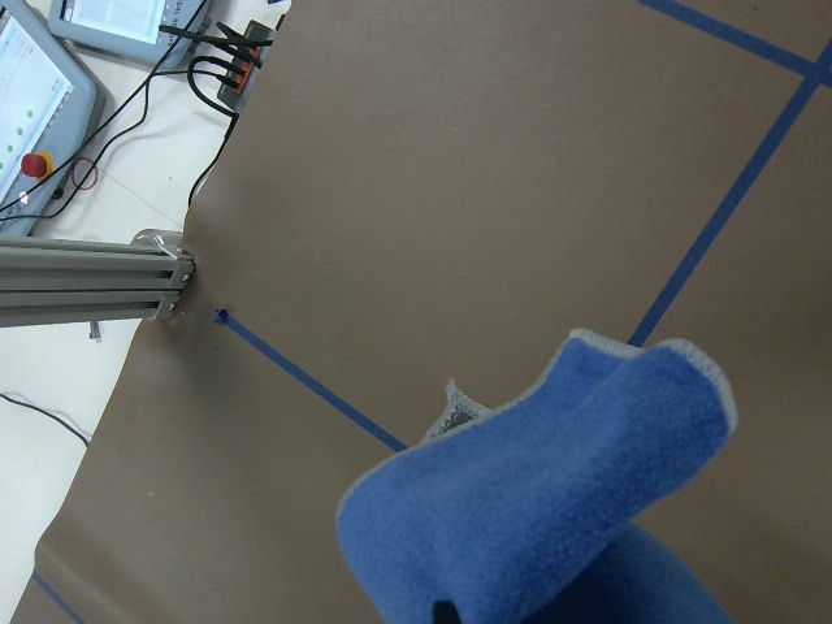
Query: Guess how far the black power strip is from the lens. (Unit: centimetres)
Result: It's 64.1 centimeters away.
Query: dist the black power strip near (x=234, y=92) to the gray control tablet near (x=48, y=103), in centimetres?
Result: Around 27.8 centimeters.
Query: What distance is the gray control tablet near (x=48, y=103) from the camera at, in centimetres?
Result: I'd estimate 73.8 centimeters.
